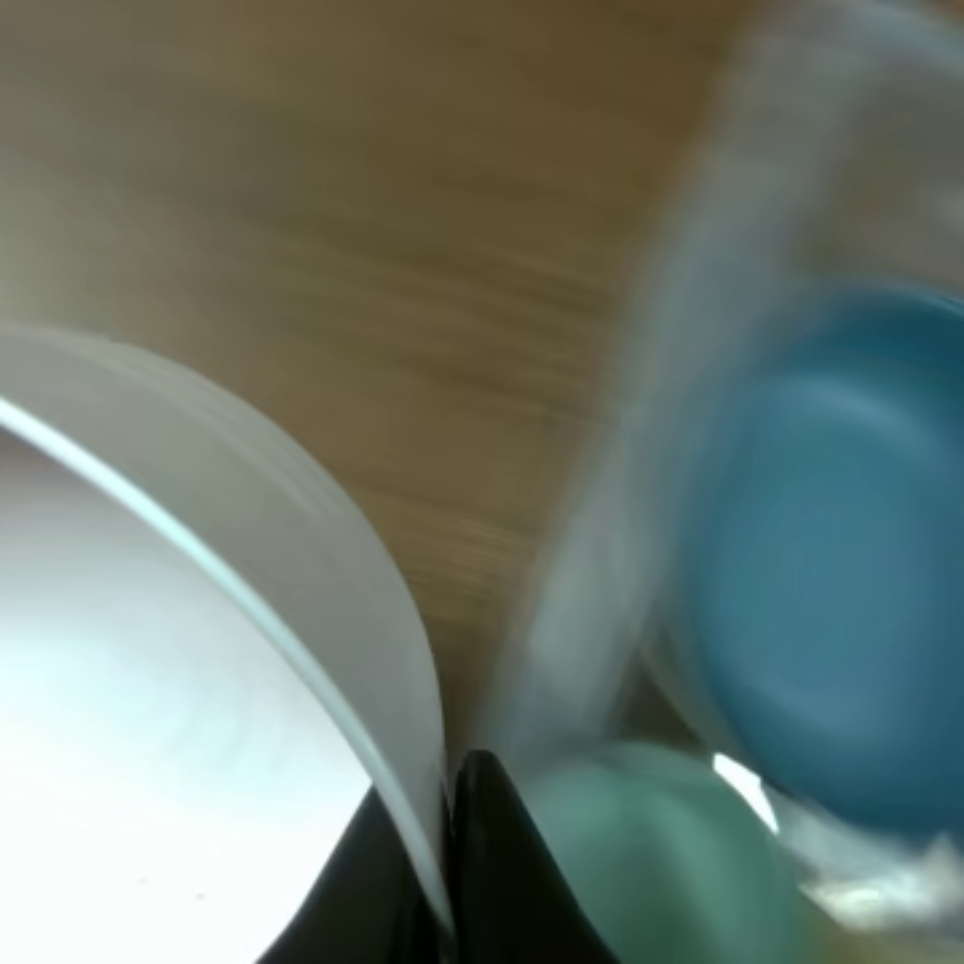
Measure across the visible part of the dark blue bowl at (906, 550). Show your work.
True size ≈ 22.8 cm
Opposite edges: (891, 830), (918, 290)
Apparent size = √((918 − 891)² + (830 − 290)²) = 541 px
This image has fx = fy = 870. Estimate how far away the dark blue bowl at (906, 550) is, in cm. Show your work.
Distance = focal length × true size ÷ apparent size = 870 × 22.8 ÷ 541 = 36.7 cm
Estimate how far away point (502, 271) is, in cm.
34.2
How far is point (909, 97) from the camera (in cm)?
38.1
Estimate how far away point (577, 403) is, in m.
0.344
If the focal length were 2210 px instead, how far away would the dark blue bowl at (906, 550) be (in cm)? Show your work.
Distance = focal length × true size ÷ apparent size = 2210 × 22.8 ÷ 541 = 93.1 cm
